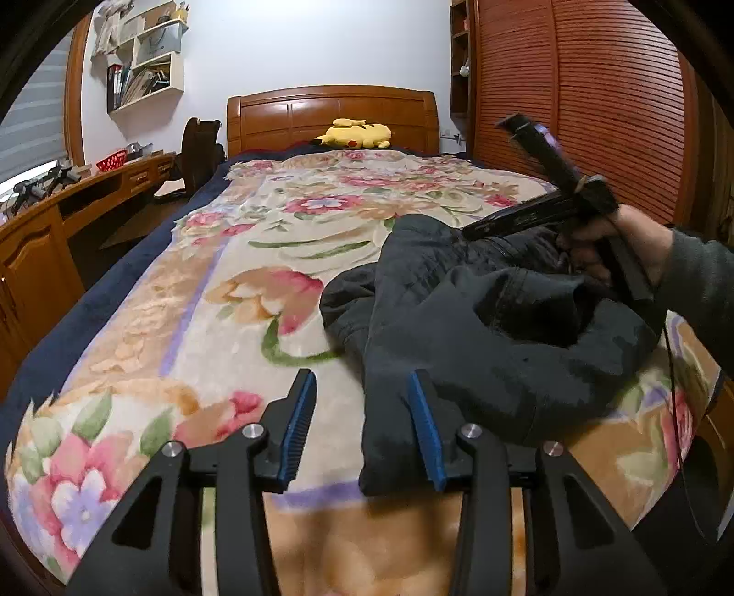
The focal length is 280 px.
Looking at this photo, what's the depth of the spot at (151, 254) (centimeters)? 46.4 centimeters
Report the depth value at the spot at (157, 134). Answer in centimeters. 132.5 centimeters
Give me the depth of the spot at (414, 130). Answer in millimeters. 1701 millimeters
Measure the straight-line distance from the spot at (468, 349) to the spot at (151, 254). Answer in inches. 24.2 inches
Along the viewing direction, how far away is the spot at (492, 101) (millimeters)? 1236 millimeters
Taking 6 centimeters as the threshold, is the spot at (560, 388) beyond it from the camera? yes
